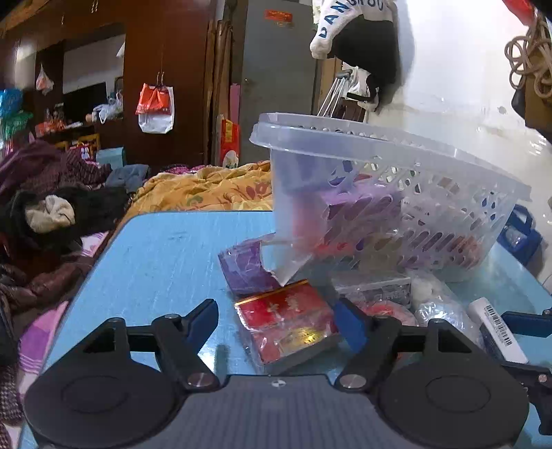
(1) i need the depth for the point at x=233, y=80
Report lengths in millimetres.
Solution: 2207 mm
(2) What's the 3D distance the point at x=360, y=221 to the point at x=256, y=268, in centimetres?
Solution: 8.3 cm
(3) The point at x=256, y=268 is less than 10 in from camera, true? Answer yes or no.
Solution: yes
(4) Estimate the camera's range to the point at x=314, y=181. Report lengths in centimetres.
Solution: 16.7 cm
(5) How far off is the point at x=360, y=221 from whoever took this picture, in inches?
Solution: 7.2 in
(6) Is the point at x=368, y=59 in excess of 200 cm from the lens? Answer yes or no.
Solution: no
